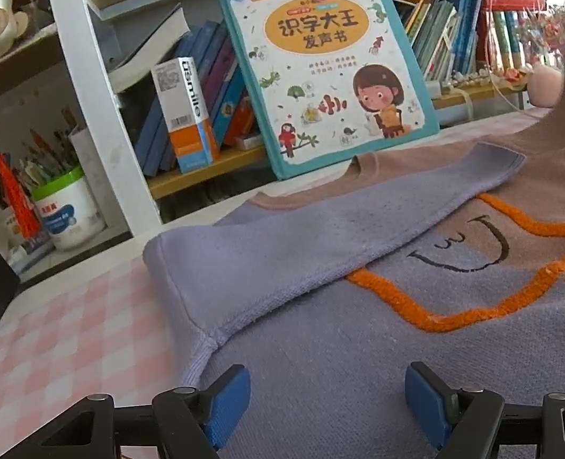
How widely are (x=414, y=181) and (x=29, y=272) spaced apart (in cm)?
52.4

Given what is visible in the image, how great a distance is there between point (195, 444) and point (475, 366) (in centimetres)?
11.9

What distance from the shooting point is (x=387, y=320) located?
191mm

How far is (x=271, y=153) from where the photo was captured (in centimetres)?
48.4

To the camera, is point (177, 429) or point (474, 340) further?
point (474, 340)

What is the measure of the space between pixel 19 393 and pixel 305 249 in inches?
9.86

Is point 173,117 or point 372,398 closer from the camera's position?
point 372,398

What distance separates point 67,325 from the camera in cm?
31.3

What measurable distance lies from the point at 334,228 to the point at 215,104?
0.323 meters

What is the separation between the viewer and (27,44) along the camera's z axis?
406 mm

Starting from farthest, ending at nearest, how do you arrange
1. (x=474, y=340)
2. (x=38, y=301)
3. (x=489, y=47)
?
(x=489, y=47), (x=38, y=301), (x=474, y=340)

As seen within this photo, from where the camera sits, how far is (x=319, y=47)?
1.599 feet

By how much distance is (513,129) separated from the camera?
46.7cm

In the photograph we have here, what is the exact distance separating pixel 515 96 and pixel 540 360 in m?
0.605

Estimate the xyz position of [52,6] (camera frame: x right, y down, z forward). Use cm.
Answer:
(-27.3, -26.5, 35.0)

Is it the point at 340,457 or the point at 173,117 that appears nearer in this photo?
the point at 340,457

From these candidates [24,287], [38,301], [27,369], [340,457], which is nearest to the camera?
[340,457]

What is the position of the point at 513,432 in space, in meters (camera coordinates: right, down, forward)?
(0.056, 0.049, 0.075)

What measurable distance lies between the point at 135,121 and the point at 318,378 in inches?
18.30

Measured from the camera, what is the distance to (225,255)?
29.5cm

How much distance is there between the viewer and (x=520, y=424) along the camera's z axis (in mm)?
75

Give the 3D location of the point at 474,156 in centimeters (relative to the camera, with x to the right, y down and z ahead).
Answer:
(17.6, -7.2, 33.3)

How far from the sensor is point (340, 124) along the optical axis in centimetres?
49.5
